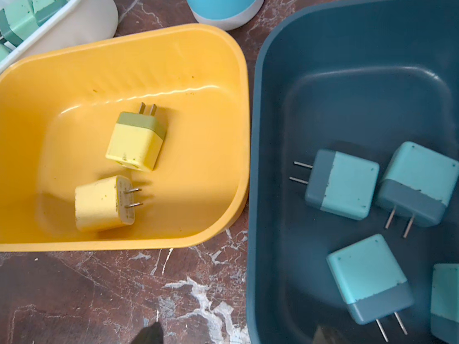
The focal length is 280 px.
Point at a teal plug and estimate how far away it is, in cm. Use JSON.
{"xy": [340, 185], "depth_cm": 20.5}
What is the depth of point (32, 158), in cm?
28.8
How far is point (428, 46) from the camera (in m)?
0.216
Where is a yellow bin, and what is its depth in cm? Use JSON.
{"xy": [56, 101], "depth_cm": 29.6}
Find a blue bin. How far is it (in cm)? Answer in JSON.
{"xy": [379, 71], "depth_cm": 24.3}
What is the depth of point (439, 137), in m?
0.222
